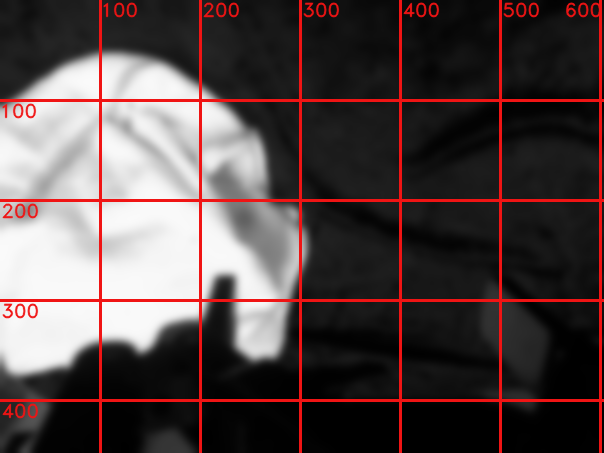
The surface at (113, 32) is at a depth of 12.5 inches.
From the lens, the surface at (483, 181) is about 14.5 inches away.
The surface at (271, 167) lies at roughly 14.8 inches from the camera.
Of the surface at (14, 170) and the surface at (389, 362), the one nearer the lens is the surface at (14, 170).
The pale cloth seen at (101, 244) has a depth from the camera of 12.1 inches.
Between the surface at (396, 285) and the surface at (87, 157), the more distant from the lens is the surface at (396, 285).
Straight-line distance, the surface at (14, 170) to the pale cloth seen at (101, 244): 2.9 inches.
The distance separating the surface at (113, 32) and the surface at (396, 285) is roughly 12.7 inches.
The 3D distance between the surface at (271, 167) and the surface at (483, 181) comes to 6.6 inches.
